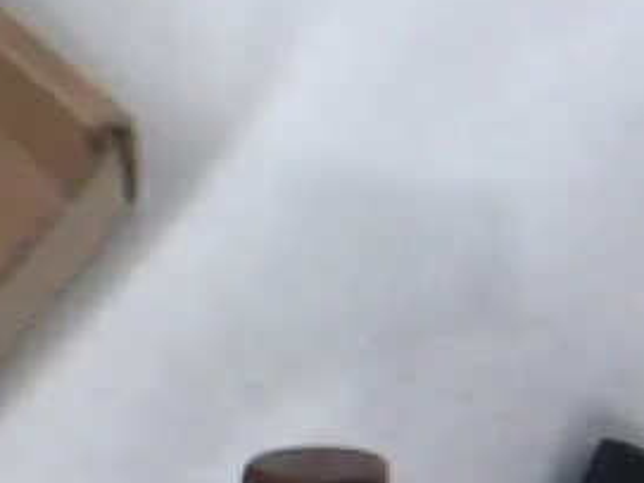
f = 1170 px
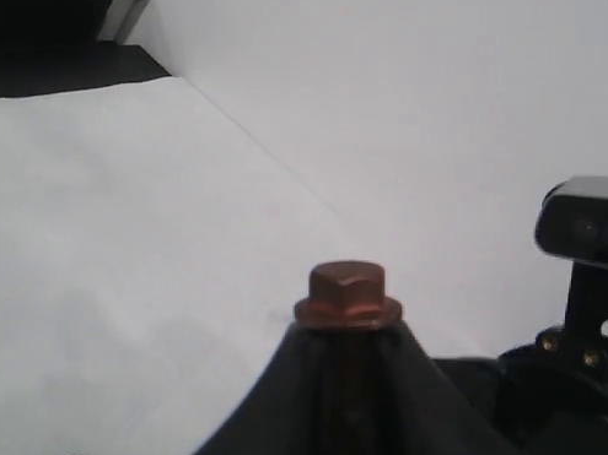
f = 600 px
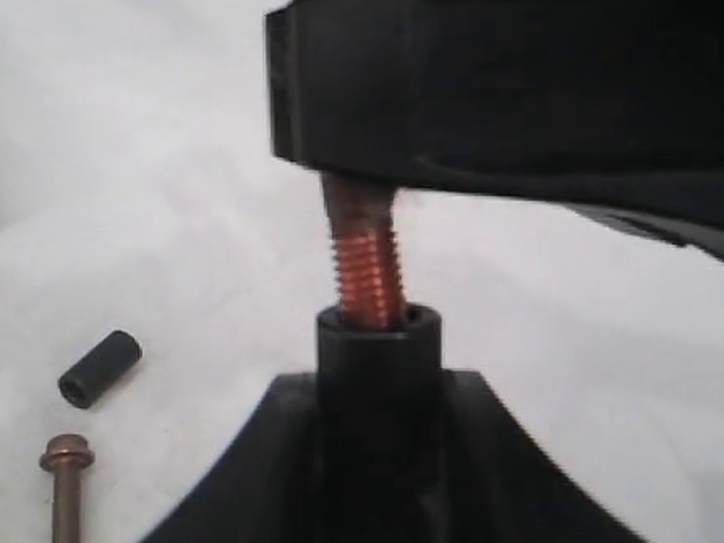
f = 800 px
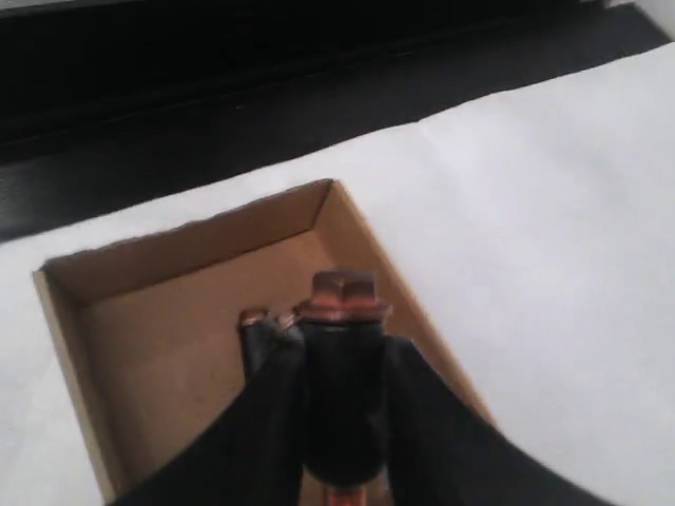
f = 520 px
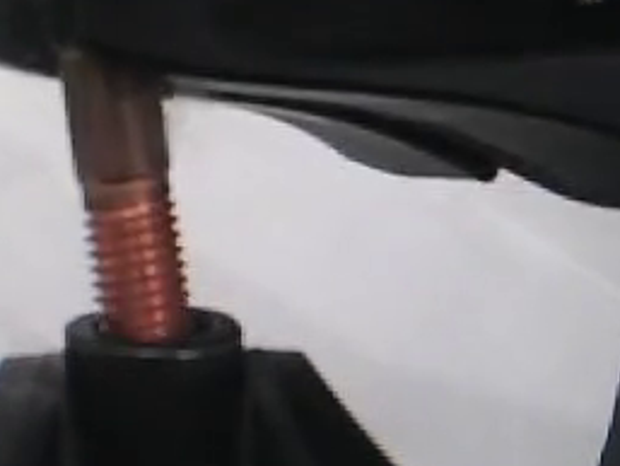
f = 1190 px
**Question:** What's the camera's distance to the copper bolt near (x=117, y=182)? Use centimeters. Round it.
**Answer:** About 11cm

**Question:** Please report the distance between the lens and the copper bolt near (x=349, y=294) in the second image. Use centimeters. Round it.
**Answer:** About 11cm

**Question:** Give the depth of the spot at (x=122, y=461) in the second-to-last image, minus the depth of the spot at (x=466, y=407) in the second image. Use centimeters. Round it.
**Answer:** 15cm

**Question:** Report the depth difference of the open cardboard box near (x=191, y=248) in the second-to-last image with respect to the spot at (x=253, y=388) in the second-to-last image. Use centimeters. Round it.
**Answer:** About 18cm

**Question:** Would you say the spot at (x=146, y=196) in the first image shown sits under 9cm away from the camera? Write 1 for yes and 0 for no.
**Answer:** 0

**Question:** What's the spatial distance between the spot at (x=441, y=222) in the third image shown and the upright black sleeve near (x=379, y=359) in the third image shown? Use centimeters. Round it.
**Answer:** About 43cm

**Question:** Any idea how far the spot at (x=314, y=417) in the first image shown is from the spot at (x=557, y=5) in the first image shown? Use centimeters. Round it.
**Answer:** About 8cm

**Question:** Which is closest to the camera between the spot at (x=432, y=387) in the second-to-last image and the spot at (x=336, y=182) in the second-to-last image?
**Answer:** The spot at (x=432, y=387) in the second-to-last image

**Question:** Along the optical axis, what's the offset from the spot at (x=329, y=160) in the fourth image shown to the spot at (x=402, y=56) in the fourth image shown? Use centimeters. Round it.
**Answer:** About 8cm

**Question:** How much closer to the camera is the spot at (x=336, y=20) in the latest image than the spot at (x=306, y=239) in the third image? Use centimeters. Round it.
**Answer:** 36cm

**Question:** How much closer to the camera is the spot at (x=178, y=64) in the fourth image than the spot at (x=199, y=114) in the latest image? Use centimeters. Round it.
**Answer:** 29cm

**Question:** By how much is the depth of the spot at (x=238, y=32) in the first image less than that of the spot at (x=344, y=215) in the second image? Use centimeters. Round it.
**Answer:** 53cm

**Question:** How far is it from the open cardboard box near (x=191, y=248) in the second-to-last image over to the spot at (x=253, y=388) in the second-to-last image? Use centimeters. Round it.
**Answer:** About 19cm

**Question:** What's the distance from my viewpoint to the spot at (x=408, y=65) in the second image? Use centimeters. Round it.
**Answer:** About 64cm

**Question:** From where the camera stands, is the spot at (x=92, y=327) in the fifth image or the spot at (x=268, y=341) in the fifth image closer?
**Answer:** The spot at (x=92, y=327) in the fifth image

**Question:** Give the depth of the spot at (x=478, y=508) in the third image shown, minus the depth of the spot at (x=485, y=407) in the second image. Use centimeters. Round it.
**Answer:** -11cm

